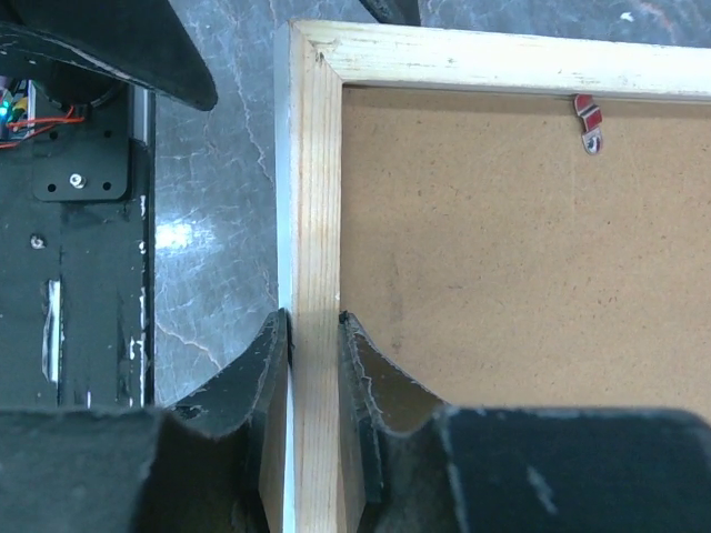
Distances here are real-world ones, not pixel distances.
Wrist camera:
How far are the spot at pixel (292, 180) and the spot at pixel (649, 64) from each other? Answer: 12.2 cm or so.
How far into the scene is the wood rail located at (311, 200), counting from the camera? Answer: 13.3 cm, roughly.
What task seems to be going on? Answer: The gripper seems to be grasping a wooden-framed board, perhaps to lift or move it.
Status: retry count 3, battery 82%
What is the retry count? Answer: The retry count is 3.
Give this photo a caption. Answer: A robot gripper closes on the edge of a wooden frame with a brown backing panel.
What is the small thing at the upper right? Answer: It is a small metal tab or hanger, partly red, by the inner edge of the frame.
